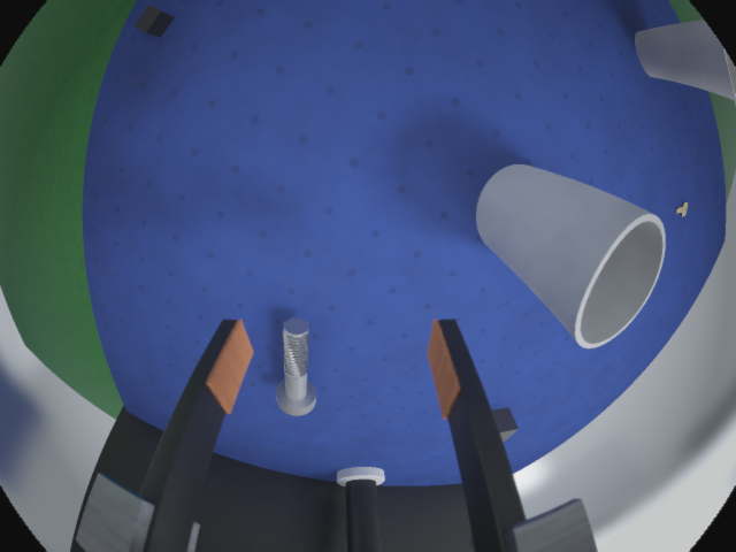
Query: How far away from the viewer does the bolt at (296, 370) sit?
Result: 19.3 centimetres.
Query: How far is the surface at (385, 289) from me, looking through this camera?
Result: 19.3 centimetres.
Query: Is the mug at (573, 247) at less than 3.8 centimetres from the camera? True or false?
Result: False.
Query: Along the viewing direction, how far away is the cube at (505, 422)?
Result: 29.0 centimetres.
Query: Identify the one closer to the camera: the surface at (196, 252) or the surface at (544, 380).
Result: The surface at (196, 252).
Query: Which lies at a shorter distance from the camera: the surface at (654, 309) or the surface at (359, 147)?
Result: The surface at (359, 147).
